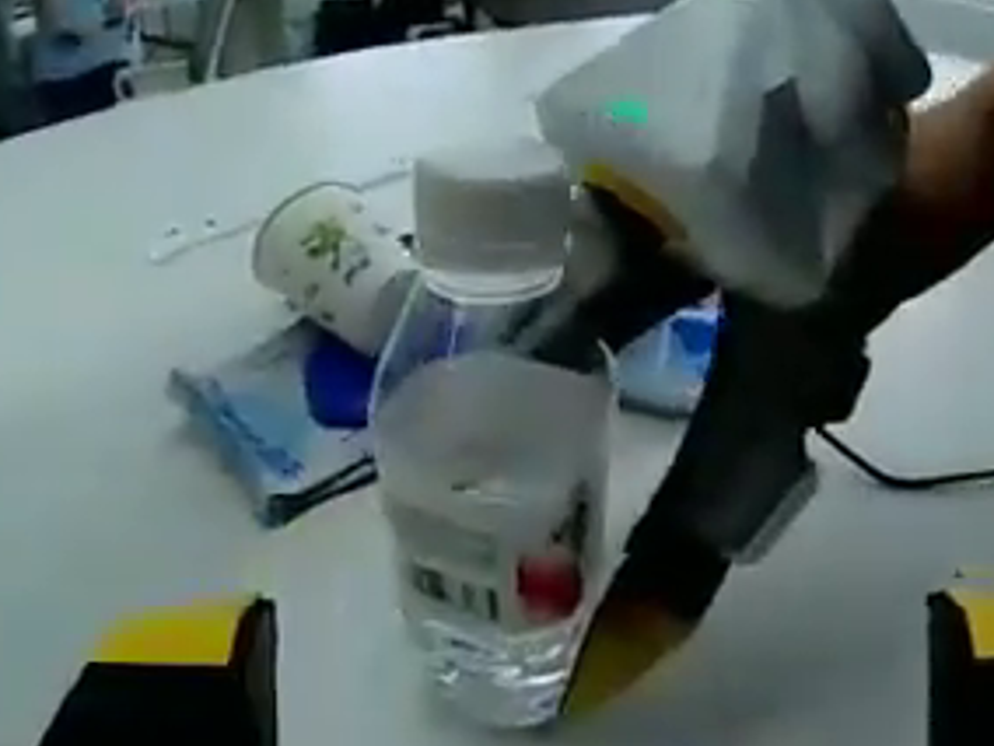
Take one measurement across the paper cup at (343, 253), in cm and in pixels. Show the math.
True span ~ 6.3 cm
Edge pixels: (303, 317), (369, 214)
Span in the image = sqrt((369 - 303)**2 + (317 - 214)**2) = 122 px
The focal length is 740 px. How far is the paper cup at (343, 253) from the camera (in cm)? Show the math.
Depth = focal length * true span / span in the image = 740 * 6.3 / 122 = 38.2 cm
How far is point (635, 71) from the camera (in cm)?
14.8
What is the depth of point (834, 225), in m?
0.151
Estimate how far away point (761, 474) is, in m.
0.175
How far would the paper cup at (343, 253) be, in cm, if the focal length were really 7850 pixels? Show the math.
Depth = focal length * true span / span in the image = 7850 * 6.3 / 122 = 405.4 cm
